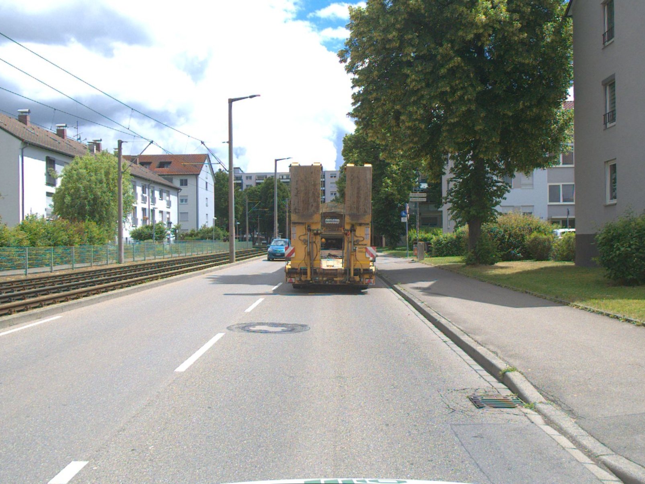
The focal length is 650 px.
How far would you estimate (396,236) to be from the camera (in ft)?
235

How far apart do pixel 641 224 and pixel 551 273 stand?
5178mm

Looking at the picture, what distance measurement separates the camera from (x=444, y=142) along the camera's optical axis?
24541mm

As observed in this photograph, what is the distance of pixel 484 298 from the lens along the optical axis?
1509cm

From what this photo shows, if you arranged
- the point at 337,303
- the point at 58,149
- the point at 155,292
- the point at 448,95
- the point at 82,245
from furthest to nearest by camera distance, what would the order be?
the point at 58,149, the point at 82,245, the point at 448,95, the point at 155,292, the point at 337,303

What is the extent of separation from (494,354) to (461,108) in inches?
652

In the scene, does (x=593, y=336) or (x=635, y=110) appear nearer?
(x=593, y=336)

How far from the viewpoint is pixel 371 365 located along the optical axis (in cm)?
798

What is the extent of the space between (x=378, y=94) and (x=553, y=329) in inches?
642

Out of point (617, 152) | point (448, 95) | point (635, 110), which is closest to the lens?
point (635, 110)

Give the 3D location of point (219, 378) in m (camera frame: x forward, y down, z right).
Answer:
(7.05, 1.41, -1.11)

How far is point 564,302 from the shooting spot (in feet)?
44.5

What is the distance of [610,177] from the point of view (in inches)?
860

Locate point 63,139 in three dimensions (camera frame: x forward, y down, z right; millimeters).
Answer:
(65489, -9871, -26140)

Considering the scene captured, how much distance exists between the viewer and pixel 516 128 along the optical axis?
2608 cm

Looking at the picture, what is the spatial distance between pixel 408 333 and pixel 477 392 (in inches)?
157

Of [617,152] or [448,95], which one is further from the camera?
[448,95]

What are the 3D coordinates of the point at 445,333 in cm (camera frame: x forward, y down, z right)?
(1066, 143, 201)

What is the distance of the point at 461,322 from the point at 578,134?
16156 millimetres

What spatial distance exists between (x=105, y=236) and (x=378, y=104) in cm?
2439

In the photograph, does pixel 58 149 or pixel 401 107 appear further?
pixel 58 149

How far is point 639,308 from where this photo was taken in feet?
36.8

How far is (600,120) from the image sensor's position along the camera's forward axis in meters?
22.4
